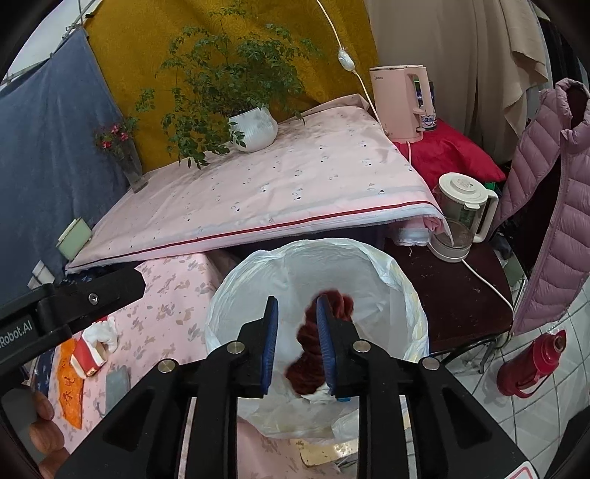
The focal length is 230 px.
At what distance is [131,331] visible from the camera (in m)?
0.315

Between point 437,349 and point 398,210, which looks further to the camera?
point 437,349

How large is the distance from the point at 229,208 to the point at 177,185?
401mm

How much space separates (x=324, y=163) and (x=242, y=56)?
450mm

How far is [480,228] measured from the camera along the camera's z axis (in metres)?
0.494

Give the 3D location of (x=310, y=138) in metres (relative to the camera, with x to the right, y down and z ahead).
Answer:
(0.042, -0.325, 0.624)

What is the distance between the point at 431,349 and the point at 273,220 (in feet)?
1.434

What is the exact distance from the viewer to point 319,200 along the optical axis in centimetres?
35.6

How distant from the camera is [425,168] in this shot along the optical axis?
0.541 m

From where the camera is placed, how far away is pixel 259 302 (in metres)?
0.333

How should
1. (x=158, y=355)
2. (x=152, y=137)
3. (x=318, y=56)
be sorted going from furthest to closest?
(x=152, y=137)
(x=318, y=56)
(x=158, y=355)

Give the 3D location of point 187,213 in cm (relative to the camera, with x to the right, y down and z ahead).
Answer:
(-25.6, -8.2, 49.1)

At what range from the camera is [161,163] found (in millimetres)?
1050

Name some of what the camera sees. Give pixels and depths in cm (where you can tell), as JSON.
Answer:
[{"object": "pink appliance", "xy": [402, 100], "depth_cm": 49.4}, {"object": "orange wrapper", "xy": [70, 391]}, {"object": "kettle", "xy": [461, 217], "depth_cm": 45.2}, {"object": "purple jacket", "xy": [573, 212]}, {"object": "plastic liner", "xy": [369, 265], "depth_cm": 28.8}, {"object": "red flask", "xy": [531, 365]}]

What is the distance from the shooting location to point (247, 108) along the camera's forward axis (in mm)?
634

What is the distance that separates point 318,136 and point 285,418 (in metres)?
0.670

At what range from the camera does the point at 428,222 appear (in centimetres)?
33.1

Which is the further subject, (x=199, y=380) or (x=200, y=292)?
(x=200, y=292)
